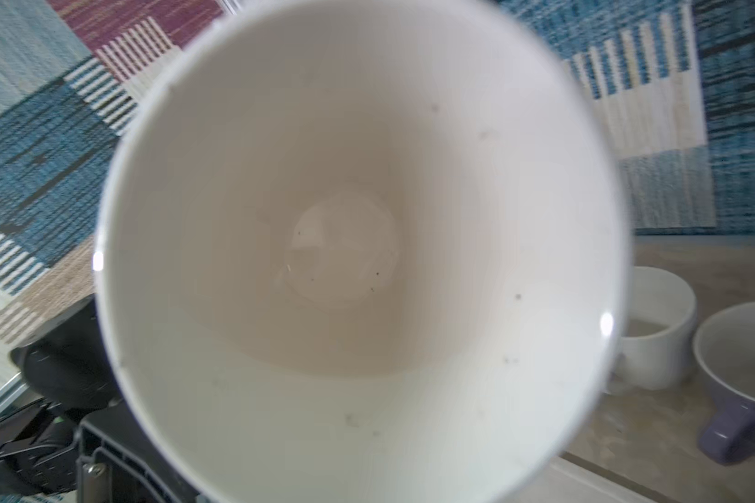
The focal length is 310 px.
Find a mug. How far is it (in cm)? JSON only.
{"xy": [654, 364], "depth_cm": 27.8}
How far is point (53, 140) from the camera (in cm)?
57.6
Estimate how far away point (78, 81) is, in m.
0.586
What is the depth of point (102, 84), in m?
0.603
